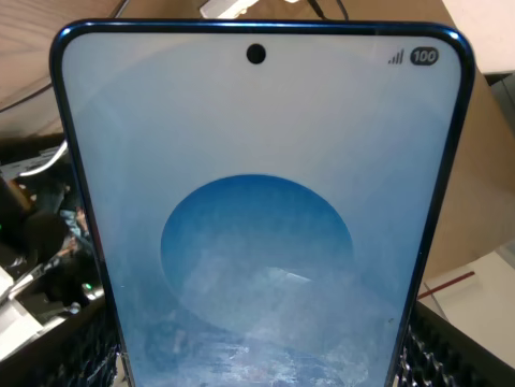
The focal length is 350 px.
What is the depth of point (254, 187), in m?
0.073
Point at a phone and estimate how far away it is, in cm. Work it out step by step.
Position in the image: (263, 133)
Endpoints: (85, 203), (440, 203)
Apparent size = 440 - 85 = 355 px
True size ≈ 7.6 cm
Distance from the camera = focal length × true size / apparent size = 350 × 7.6 / 355 = 7.5 cm
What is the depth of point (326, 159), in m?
0.070
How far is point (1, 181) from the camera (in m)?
0.450
